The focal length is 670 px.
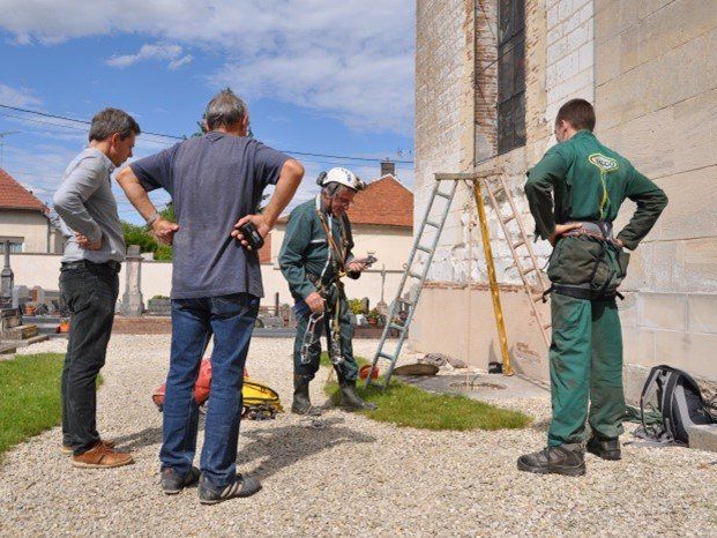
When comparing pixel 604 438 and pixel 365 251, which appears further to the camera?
pixel 365 251

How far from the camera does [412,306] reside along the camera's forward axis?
7.00 meters

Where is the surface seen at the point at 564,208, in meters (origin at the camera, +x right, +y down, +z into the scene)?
(1.16, -0.34, 3.80)

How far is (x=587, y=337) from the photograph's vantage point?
3.69 m

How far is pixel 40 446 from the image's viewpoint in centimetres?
418

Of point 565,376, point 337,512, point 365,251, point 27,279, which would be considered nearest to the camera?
point 337,512

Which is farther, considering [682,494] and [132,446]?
[132,446]

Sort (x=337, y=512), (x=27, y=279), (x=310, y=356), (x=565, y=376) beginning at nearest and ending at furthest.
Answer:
(x=337, y=512) < (x=565, y=376) < (x=310, y=356) < (x=27, y=279)

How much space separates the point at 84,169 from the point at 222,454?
1.84m

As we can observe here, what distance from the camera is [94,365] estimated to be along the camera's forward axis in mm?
3853

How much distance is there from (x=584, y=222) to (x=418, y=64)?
877 cm

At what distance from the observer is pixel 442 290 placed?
10.0m

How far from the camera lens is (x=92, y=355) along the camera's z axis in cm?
384

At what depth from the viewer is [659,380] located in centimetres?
462

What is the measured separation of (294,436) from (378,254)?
3030cm

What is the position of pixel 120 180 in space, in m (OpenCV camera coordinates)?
(-1.22, -0.45, 3.40)

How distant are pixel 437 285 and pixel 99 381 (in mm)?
5200

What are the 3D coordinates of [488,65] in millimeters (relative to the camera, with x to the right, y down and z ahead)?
(1903, -2976, 9793)

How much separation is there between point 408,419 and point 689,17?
3795mm

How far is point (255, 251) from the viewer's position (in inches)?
128

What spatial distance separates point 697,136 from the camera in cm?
516

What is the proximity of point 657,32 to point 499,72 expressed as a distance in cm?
417
